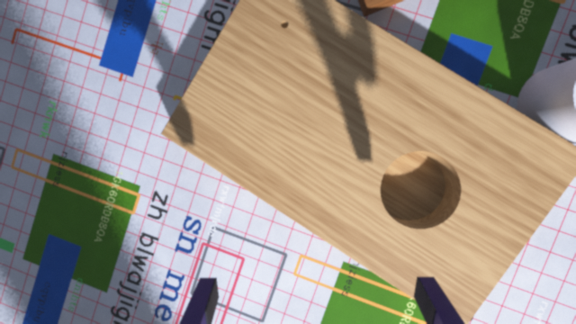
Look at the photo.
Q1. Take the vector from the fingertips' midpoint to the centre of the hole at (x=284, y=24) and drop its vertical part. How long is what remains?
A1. Approximately 14 cm.

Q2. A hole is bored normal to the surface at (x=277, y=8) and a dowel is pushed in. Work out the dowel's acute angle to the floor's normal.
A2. Approximately 0 degrees.

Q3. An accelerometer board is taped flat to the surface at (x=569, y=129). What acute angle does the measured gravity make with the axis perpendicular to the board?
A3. Approximately 90 degrees.

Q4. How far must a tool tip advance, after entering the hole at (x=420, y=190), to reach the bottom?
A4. Approximately 2 cm.

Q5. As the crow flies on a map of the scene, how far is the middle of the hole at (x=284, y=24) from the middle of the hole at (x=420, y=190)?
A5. Approximately 13 cm.

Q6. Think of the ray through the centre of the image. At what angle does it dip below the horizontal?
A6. Approximately 84 degrees.

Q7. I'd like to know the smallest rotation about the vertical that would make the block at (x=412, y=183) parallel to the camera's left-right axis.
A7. Approximately 32 degrees.

